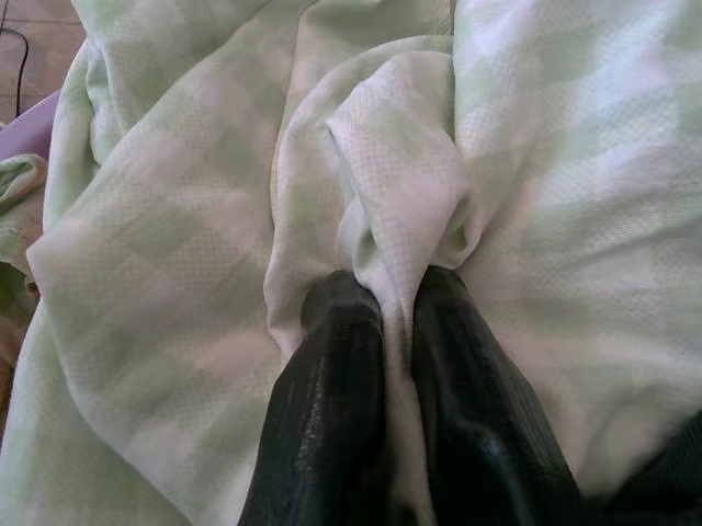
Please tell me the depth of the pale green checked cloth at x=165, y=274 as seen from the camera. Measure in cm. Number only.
8.3
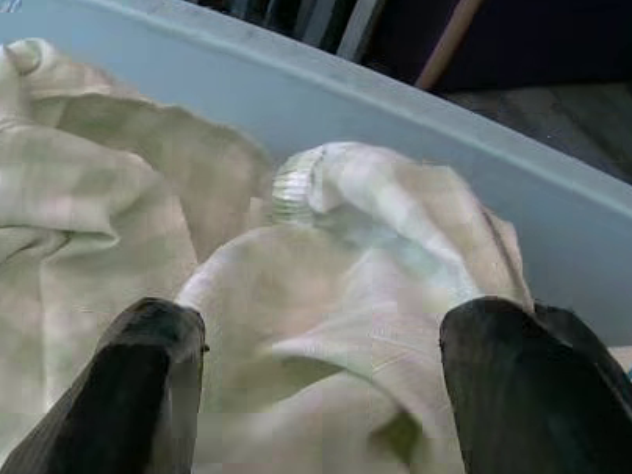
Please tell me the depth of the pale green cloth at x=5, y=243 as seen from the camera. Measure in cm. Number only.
16.2
